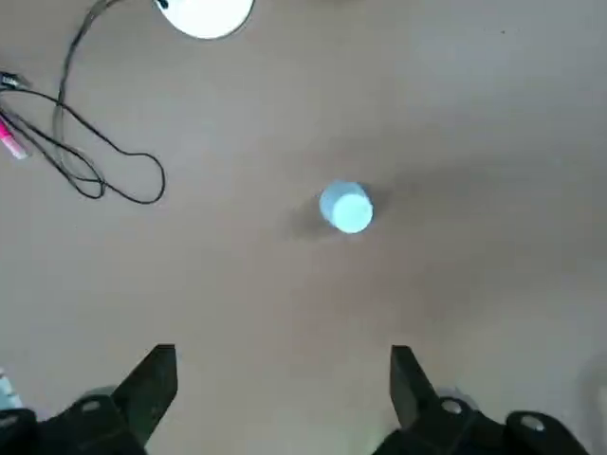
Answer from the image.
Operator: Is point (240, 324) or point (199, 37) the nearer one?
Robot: point (199, 37)
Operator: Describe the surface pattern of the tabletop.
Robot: Plain, with soft shadows
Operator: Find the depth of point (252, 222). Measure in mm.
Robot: 589 mm
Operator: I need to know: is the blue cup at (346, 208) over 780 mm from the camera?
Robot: no
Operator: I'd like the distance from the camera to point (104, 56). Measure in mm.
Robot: 520 mm
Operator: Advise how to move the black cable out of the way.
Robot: Lift its loops gently and shift them aside without tugging on whatever is attached.
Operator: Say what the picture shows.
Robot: A small light-blue cylindrical object sits on a plain pale surface between two black gripper fingers, with a tangled black cable and part of a round white object near the upper left.
